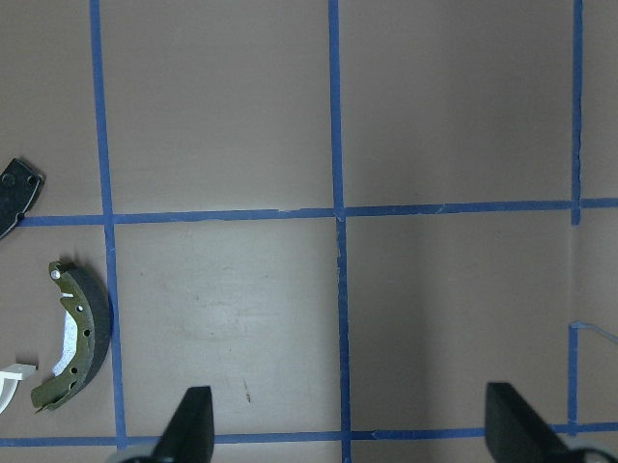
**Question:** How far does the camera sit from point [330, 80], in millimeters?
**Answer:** ~451mm.

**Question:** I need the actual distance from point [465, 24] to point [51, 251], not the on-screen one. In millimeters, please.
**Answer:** ~482mm.

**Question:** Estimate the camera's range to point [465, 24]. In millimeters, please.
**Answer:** ~447mm.

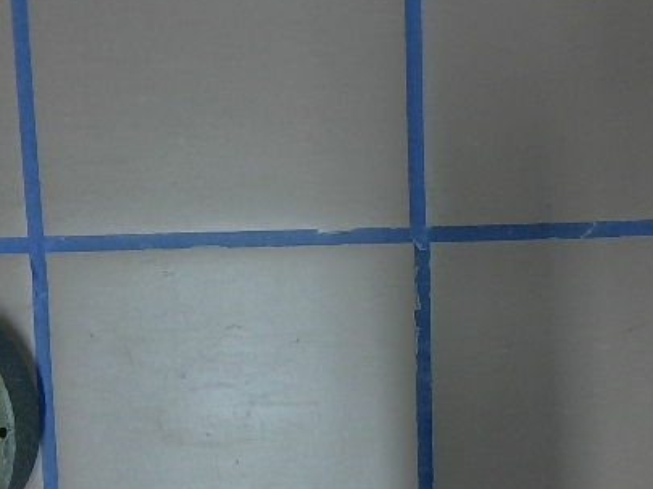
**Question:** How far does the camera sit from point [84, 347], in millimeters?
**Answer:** ~477mm.

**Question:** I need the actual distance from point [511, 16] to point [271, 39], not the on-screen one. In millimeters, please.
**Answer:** ~145mm.

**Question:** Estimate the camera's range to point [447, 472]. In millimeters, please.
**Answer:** ~469mm.

